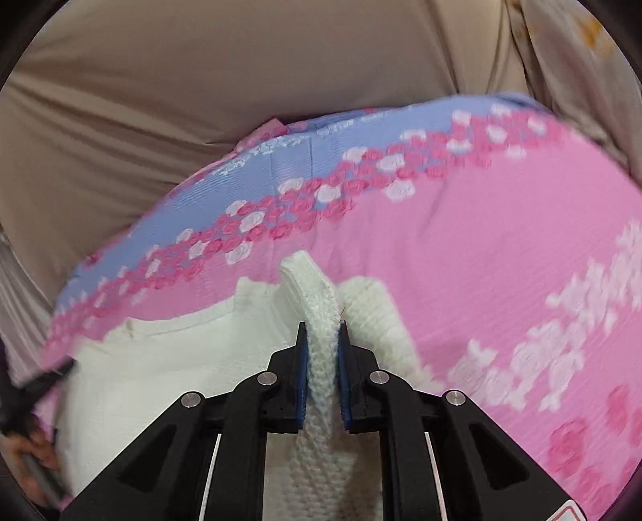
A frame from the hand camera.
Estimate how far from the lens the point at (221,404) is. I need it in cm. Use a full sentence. The camera sees the point at (221,404) at a depth of 7 cm.
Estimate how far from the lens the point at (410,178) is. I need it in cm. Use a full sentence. The camera sees the point at (410,178) at a depth of 27 cm.
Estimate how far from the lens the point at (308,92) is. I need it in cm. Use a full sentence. The camera sees the point at (308,92) at a depth of 40 cm.
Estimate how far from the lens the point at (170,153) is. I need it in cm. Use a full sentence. The camera sees the point at (170,153) at a depth of 47 cm.
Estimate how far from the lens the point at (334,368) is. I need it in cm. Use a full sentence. The camera sees the point at (334,368) at a depth of 11 cm.
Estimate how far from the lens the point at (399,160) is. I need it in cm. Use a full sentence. The camera sees the point at (399,160) at a depth of 29 cm.
